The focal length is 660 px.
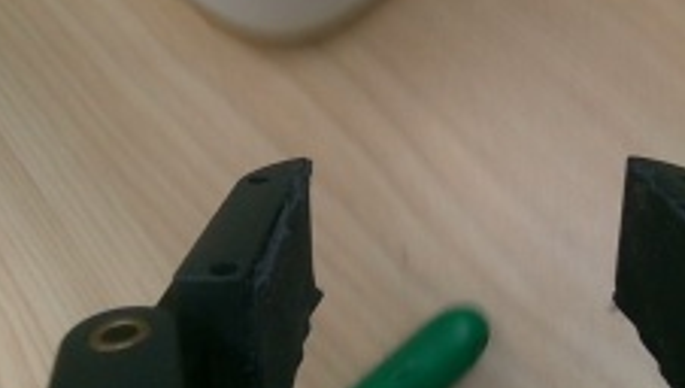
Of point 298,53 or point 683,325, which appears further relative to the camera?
point 298,53

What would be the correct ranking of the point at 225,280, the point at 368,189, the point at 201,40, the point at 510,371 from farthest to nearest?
the point at 201,40
the point at 368,189
the point at 510,371
the point at 225,280

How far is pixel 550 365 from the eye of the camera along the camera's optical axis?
17.2cm

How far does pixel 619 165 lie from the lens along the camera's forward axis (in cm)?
19.3

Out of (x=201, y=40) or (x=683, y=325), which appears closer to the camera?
(x=683, y=325)

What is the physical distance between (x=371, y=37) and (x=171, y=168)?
7.5 centimetres

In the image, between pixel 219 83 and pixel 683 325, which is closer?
pixel 683 325

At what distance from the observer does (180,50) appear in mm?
213

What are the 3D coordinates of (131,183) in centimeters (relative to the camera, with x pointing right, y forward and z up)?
(-6.0, 19.6, 0.3)

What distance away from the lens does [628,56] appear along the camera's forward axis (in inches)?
8.20

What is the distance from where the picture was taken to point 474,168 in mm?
194

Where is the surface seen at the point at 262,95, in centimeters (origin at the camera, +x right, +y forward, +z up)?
(-2.4, 20.6, 3.1)

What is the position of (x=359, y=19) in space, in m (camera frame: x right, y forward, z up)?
(0.006, 0.216, 0.058)

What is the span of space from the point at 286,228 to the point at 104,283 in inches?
4.57

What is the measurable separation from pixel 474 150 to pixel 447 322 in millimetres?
57

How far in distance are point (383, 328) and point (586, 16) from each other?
12.6 centimetres

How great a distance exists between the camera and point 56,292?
0.184 meters

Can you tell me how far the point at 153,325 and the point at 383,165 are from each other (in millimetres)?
132

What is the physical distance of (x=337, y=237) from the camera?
18.7cm

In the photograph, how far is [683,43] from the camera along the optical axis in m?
0.209

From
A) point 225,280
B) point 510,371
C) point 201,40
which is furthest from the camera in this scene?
point 201,40

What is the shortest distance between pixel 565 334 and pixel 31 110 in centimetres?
16.8

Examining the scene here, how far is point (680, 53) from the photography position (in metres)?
0.208
